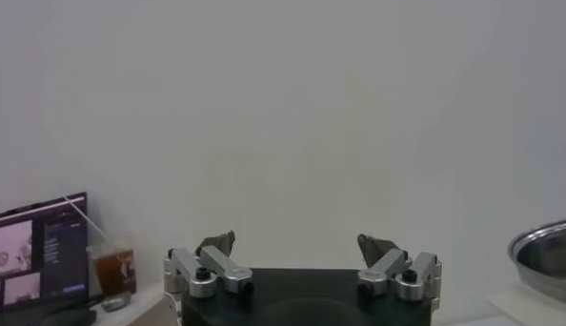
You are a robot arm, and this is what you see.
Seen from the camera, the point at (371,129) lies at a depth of 65.8 centimeters.
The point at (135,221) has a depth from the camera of 73.5 centimeters.
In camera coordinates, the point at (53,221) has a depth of 73.6 centimeters.
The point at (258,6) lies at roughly 69.1 centimeters from the camera.
